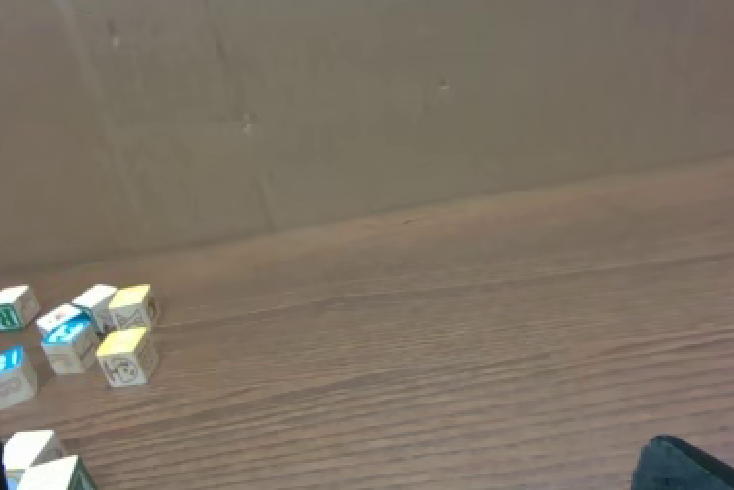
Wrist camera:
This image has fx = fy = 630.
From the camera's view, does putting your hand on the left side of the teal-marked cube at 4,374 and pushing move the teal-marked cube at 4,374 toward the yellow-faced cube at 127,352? yes
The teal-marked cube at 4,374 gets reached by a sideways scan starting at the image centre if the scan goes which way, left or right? left
